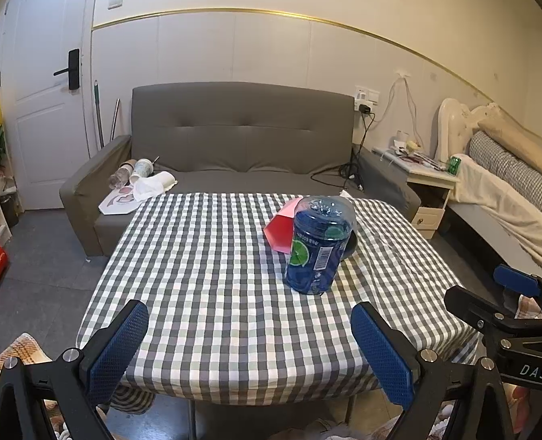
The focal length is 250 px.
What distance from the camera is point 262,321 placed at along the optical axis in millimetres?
260

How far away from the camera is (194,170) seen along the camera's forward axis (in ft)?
3.85

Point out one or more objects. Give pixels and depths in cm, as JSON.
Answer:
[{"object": "blue bottle", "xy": [319, 245], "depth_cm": 26.3}, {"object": "pink paper", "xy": [280, 226], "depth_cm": 36.1}]

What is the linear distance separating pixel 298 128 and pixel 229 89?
0.39m

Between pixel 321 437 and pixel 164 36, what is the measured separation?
160.0 centimetres

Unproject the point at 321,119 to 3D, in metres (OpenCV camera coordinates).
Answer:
(0.268, -0.518, 1.182)

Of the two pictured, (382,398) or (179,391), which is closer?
(179,391)

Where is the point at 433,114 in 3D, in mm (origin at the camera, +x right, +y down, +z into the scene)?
(1132, -732, 1326)

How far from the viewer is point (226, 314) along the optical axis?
0.26 metres

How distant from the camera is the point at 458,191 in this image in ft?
4.01

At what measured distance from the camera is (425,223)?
4.422 ft

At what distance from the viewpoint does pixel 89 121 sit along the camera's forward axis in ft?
3.48

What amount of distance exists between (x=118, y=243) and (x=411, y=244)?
531 mm

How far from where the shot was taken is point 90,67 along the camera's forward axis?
2.944ft

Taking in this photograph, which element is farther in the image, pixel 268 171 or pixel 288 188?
pixel 268 171

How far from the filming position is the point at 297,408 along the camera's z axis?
22.71 inches

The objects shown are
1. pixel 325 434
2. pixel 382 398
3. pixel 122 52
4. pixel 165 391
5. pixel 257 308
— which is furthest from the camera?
pixel 122 52

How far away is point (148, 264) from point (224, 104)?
0.99m
